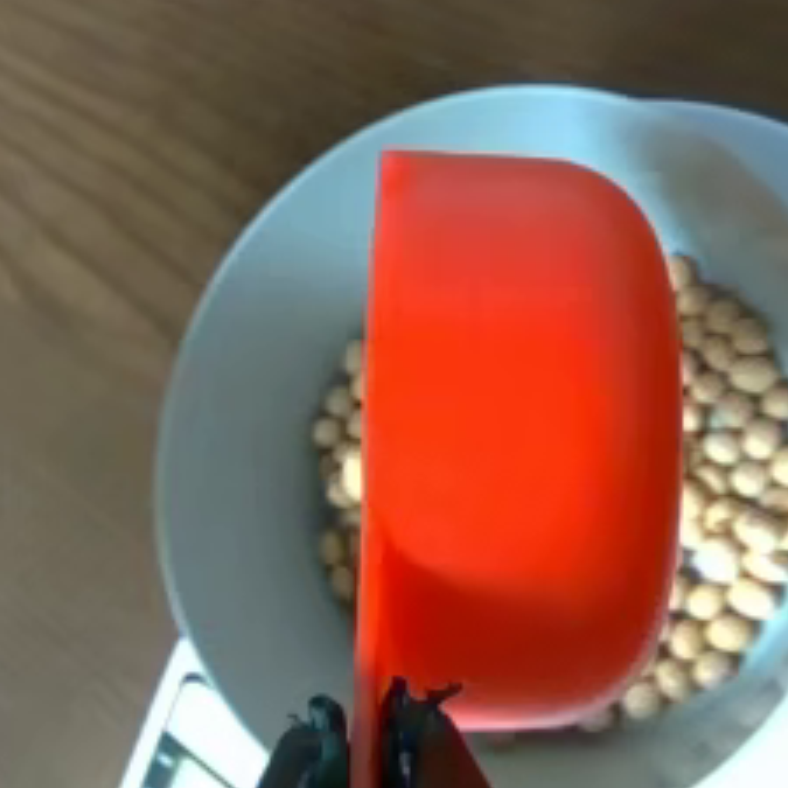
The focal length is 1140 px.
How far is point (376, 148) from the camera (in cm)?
19.7
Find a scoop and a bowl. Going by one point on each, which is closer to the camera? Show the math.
Scoop: pixel (523, 355), depth ~ 11.5 cm
Bowl: pixel (264, 621), depth ~ 21.0 cm
Depths: 11.5 < 21.0
Closer to the camera: scoop
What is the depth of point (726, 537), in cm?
19.2
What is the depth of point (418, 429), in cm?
11.1
